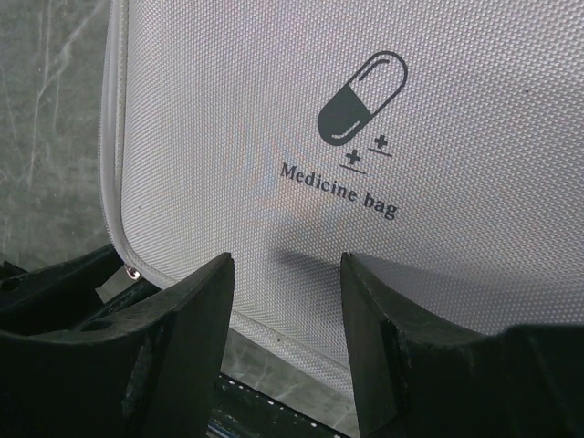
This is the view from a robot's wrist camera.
The depth at pixel 181,113 is 16.5 cm.
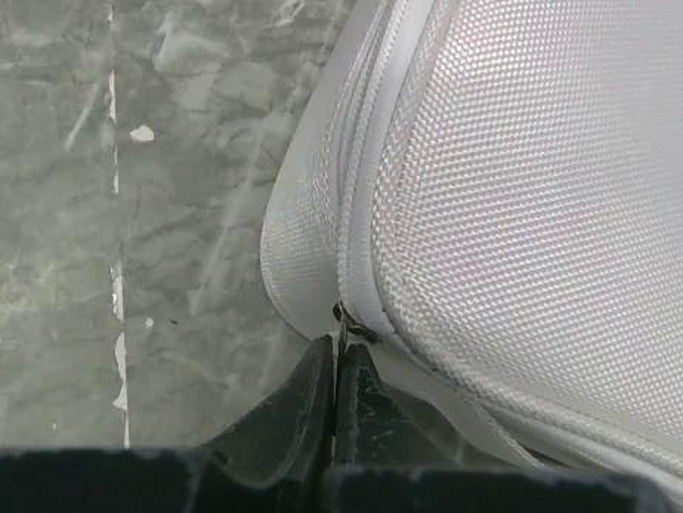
The depth at pixel 569,107 is 12.7 cm.
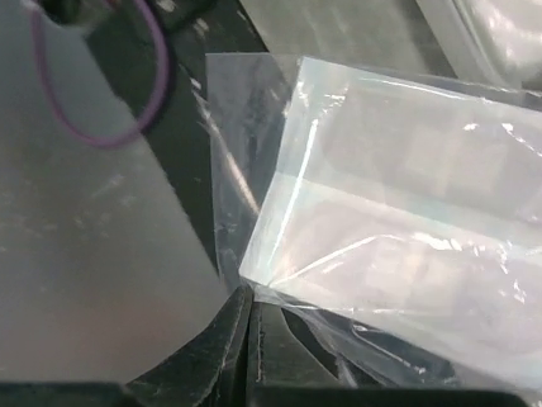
The depth at pixel 134,327 is 41.0 cm.
